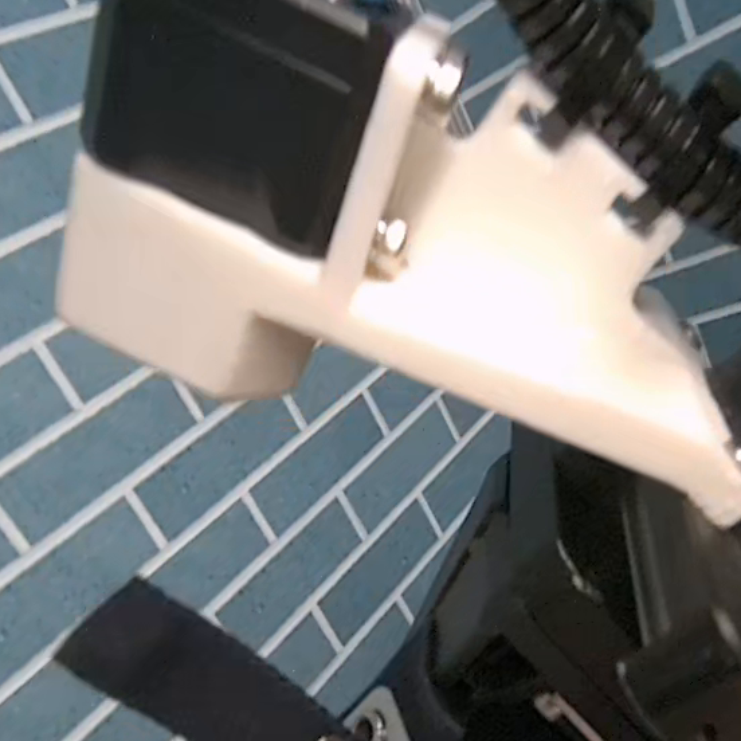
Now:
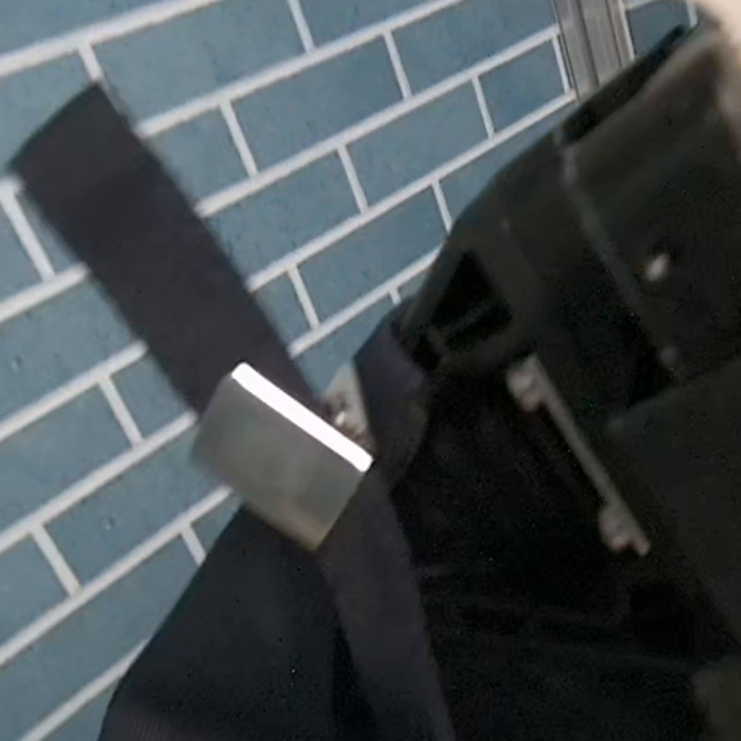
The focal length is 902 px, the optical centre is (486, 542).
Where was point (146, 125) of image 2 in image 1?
[100, 397]
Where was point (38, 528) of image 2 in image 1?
out of view
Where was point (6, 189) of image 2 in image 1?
out of view
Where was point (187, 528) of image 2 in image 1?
out of view
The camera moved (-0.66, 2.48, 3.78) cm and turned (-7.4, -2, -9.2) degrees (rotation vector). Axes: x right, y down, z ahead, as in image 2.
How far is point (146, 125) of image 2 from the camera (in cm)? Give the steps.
Match in image 1: (100, 397)
Lens distortion: small, but non-square pixels can throw off triangulation
Depth ≈ 44.8 cm
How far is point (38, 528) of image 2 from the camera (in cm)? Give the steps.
Match in image 1: out of view, so can't triangulate
Depth ≈ 43.1 cm
